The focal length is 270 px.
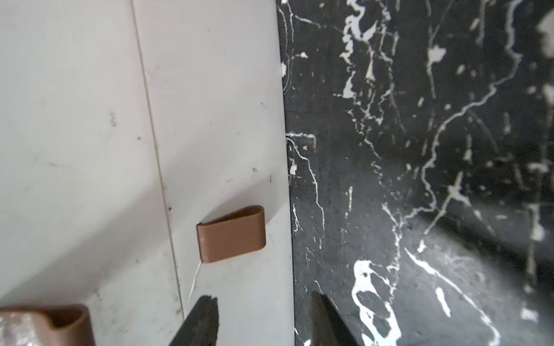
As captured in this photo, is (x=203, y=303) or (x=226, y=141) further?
(x=226, y=141)

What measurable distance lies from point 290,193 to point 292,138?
0.034m

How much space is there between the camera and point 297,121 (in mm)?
152

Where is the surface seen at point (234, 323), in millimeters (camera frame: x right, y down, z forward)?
(-25, 81, 158)

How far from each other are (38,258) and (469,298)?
6.16 inches

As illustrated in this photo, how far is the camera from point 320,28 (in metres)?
0.126

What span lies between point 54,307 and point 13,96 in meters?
0.070

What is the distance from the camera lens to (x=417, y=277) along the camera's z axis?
0.392 ft

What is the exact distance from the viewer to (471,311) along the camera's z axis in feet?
0.348

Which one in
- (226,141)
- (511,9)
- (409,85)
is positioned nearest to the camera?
(511,9)

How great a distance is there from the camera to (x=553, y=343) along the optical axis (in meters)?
0.090

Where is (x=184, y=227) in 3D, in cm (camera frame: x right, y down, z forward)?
(-4.4, 2.4, 12.5)

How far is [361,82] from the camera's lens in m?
0.117

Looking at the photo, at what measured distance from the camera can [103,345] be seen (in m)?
0.110

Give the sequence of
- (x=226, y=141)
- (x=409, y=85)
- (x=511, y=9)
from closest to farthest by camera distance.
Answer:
1. (x=511, y=9)
2. (x=409, y=85)
3. (x=226, y=141)

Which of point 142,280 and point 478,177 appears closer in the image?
point 478,177

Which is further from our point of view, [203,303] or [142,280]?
[142,280]

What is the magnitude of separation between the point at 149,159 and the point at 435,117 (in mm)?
113

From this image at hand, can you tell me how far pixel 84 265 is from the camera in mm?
100

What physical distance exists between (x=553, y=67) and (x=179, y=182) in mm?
132

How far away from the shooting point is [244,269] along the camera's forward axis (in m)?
0.155

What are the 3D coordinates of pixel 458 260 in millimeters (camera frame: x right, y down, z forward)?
(68, 30, 105)

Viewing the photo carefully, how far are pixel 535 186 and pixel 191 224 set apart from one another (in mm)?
128
